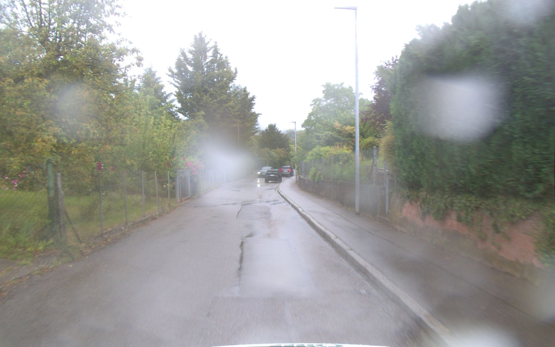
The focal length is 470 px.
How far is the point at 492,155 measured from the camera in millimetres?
6235

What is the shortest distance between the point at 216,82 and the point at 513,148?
5839 cm

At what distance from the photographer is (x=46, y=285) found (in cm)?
621

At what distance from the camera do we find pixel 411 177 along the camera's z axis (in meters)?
9.75

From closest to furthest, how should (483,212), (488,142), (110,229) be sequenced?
(488,142)
(483,212)
(110,229)

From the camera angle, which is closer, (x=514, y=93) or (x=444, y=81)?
(x=514, y=93)

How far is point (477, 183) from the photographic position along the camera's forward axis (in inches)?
271

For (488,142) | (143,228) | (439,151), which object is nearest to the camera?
(488,142)

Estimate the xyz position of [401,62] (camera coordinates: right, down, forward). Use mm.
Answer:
(2369, -2033, 9225)

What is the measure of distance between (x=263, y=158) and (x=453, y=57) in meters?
69.7

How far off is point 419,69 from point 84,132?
648 cm

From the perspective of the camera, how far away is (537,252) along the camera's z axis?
5600mm

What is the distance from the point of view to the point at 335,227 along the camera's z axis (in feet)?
37.0

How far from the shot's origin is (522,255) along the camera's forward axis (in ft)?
19.7

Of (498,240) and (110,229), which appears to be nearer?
(498,240)

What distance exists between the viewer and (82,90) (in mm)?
9912

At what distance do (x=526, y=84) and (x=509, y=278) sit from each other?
229 cm

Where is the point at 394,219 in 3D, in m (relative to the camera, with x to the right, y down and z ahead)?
(2.76, 1.14, 11.46)

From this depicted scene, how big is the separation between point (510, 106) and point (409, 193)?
4585mm

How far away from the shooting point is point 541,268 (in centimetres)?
556

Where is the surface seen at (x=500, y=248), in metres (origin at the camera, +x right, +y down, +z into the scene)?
(3.04, 1.04, 6.51)

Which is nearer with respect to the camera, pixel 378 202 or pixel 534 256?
pixel 534 256

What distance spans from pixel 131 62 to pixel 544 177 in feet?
24.3
